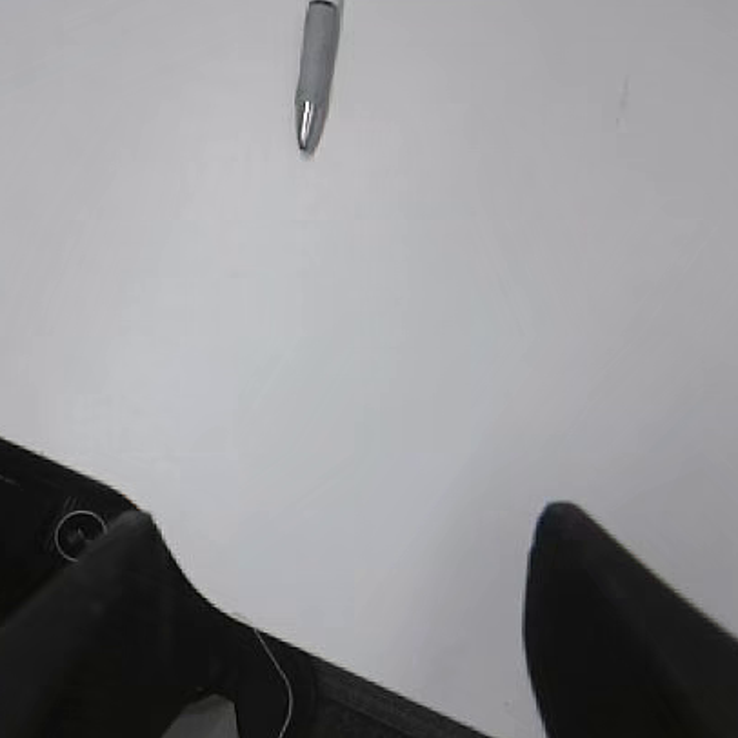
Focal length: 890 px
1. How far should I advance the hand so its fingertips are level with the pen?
About 24.3cm.
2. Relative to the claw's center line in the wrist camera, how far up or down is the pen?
Up: 4.7cm.
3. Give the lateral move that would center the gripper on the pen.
Left: 0.5cm.
